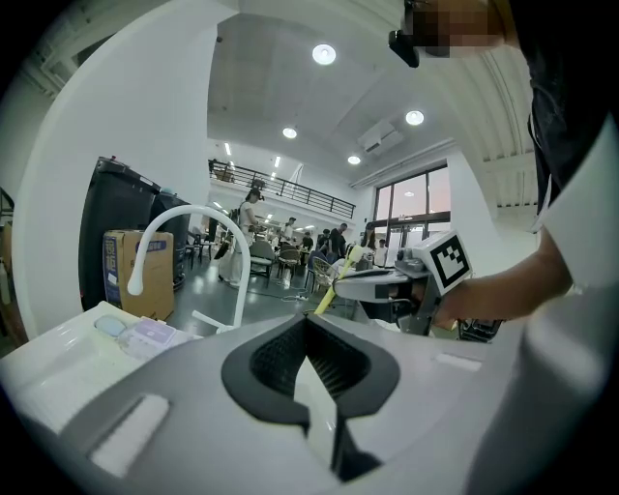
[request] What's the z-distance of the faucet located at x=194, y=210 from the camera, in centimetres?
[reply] 20.6cm.
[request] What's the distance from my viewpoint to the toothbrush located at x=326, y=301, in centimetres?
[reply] 20.7cm.
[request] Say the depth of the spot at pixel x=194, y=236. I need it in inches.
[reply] 108.6in.
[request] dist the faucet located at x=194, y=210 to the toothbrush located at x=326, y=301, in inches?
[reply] 10.2in.
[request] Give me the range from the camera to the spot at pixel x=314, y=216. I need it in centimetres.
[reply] 671.9cm.
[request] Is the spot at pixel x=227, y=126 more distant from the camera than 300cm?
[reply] Yes.
